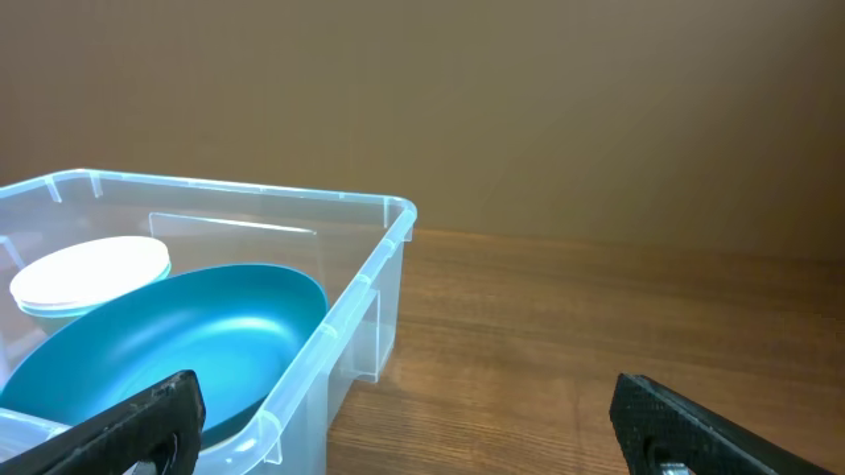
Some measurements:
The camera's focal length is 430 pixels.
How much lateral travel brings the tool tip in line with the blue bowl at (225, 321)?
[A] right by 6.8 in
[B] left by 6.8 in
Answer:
B
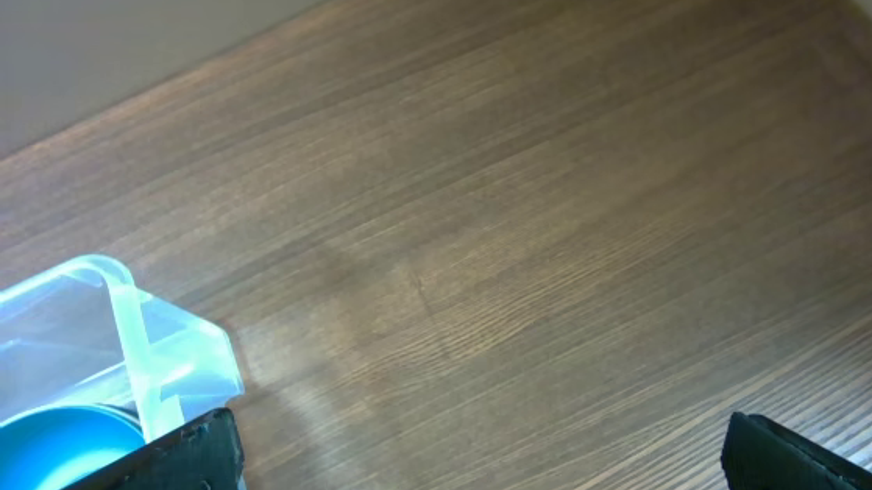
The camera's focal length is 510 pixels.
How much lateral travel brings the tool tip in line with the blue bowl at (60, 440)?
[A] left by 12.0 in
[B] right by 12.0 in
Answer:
A
